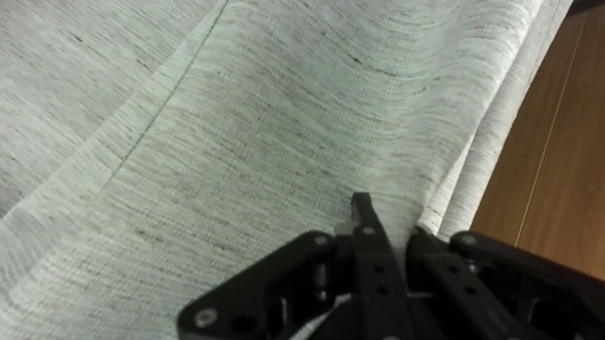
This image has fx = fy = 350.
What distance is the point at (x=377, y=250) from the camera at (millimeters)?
Maybe 111 mm.
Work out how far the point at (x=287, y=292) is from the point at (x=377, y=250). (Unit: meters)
Roughly 0.032 m in a straight line.
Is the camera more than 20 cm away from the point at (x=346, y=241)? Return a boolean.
False
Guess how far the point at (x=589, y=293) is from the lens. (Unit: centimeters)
About 9.3 cm.
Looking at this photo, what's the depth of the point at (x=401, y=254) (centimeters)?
Approximately 11.8 cm.
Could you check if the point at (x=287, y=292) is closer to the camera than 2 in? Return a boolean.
False
